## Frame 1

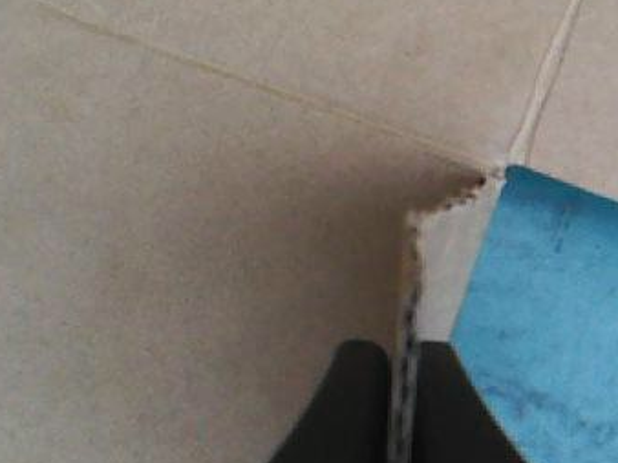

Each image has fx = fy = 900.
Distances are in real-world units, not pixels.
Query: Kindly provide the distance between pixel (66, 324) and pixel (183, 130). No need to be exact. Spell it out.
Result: forty-five millimetres
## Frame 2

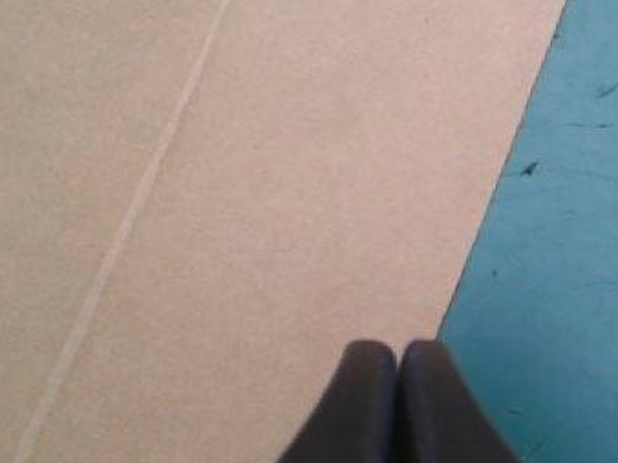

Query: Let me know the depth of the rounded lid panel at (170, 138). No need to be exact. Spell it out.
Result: two hundred eighty-two millimetres
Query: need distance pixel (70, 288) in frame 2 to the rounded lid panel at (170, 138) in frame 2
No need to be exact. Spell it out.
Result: fifty-four millimetres
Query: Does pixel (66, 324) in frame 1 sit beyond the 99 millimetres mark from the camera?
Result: yes
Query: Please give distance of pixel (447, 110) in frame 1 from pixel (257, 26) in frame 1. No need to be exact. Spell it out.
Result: forty-two millimetres
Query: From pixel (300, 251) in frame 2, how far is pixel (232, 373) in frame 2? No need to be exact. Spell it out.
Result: forty millimetres
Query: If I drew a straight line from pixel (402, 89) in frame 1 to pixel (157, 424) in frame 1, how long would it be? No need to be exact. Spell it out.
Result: eighty-five millimetres
